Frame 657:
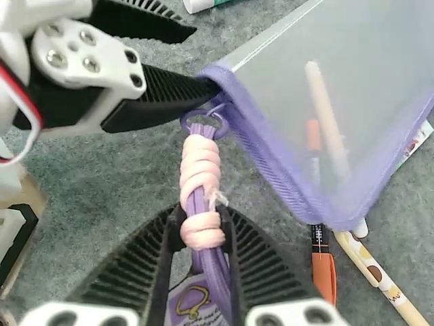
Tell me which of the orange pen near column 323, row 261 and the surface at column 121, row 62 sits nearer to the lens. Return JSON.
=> {"value": "surface at column 121, row 62"}
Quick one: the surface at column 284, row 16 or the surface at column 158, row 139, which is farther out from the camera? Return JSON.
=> {"value": "surface at column 284, row 16"}
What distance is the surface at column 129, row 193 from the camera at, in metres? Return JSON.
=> {"value_m": 0.222}
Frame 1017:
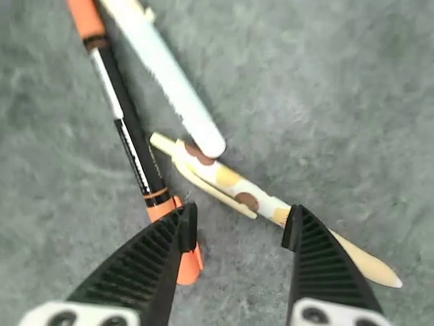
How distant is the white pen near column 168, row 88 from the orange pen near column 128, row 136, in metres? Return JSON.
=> {"value_m": 0.028}
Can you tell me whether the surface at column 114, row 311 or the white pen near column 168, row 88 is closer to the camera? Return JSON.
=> {"value": "surface at column 114, row 311"}
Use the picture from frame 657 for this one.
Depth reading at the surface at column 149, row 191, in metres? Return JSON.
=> {"value_m": 0.224}
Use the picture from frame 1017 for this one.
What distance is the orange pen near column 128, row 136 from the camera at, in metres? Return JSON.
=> {"value_m": 0.134}
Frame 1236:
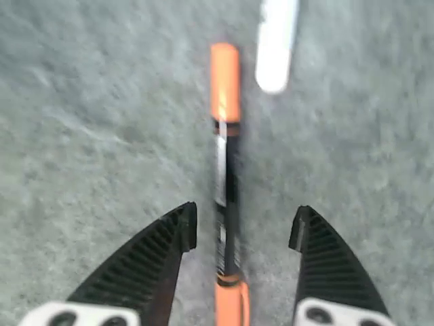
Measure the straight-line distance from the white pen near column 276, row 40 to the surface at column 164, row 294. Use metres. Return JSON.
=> {"value_m": 0.101}
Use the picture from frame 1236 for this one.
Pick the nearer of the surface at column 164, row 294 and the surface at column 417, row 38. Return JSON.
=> {"value": "surface at column 164, row 294"}
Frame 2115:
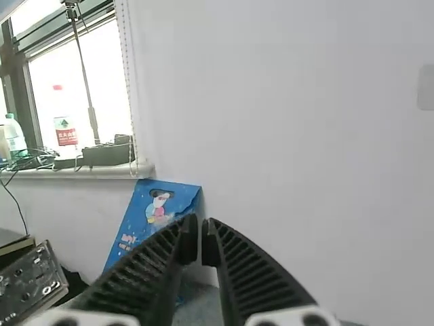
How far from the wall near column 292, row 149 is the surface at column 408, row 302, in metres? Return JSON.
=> {"value_m": 0.286}
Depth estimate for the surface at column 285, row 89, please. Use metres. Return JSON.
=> {"value_m": 0.507}
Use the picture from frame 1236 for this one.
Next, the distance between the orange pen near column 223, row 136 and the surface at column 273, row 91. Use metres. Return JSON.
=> {"value_m": 0.028}
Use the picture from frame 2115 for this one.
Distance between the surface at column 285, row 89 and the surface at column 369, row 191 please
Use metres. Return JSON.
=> {"value_m": 0.207}
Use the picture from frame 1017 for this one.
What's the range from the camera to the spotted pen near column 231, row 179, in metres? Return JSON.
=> {"value_m": 0.140}
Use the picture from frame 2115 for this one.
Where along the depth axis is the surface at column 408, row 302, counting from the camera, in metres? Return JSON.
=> {"value_m": 0.452}
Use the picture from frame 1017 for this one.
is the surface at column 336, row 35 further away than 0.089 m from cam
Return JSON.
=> {"value": true}
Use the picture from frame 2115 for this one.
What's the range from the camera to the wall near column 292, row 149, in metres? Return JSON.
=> {"value_m": 0.517}
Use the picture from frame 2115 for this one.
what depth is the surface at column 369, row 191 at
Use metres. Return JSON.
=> {"value_m": 0.459}
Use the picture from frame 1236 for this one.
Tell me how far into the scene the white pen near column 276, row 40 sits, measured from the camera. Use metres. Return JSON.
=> {"value_m": 0.123}
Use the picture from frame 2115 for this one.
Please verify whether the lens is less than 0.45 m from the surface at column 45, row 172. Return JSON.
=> {"value": false}
